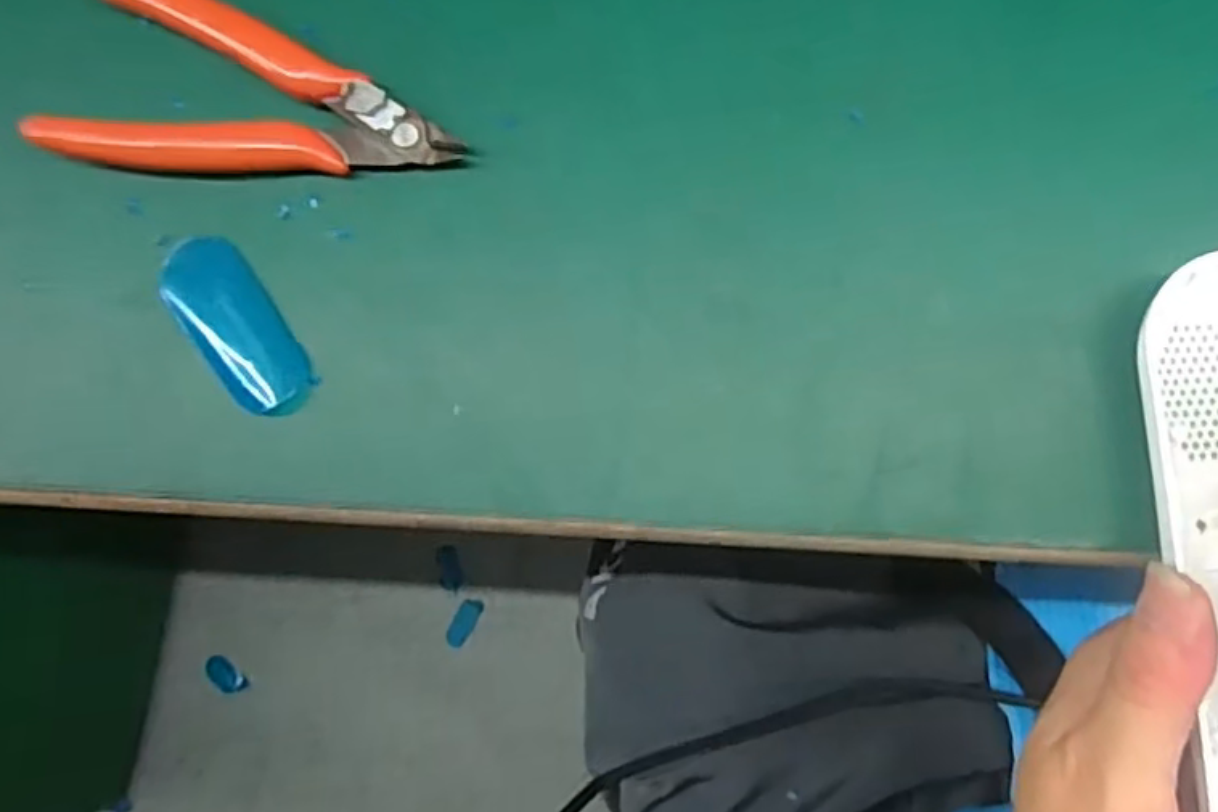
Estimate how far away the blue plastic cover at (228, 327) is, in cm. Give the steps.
Opposite edges: (180, 243), (292, 412)
True size ≈ 5.9 cm
Apparent size = √((292 − 180)² + (412 − 243)²) = 203 px
Focal length ≈ 890 px
Depth = focal length × true size ÷ apparent size = 890 × 5.9 ÷ 203 = 25.9 cm
